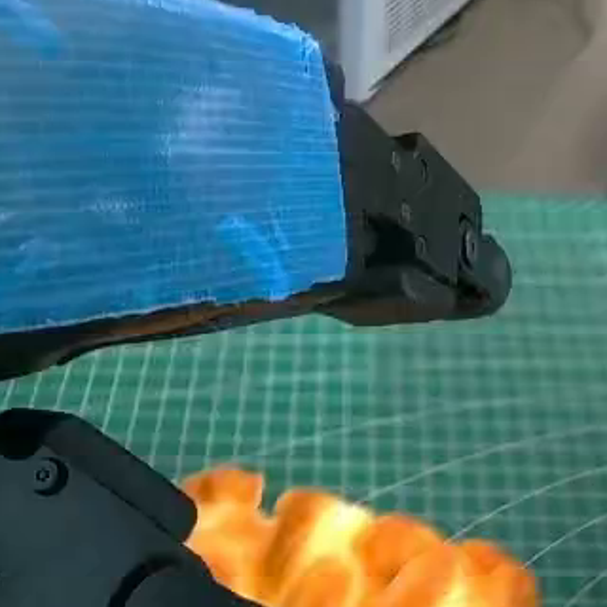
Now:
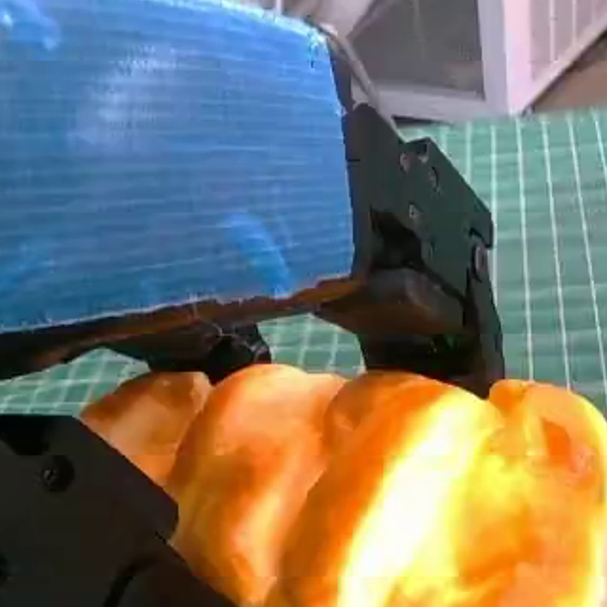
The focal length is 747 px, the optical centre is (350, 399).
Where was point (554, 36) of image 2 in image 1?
[409, 14]
